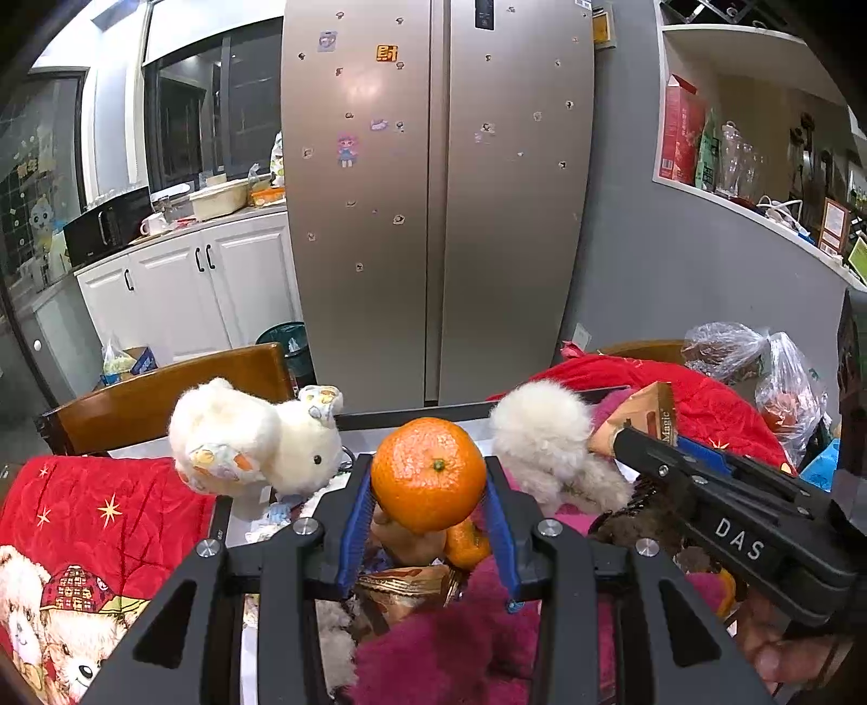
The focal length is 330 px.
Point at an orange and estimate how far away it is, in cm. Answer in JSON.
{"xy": [428, 473], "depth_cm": 9.3}
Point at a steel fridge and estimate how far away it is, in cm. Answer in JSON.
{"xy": [438, 126], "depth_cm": 69.9}
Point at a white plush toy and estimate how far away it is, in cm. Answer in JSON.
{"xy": [230, 439], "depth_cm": 13.4}
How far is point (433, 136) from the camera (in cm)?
71.7
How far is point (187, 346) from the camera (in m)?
1.35
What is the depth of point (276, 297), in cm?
131.5
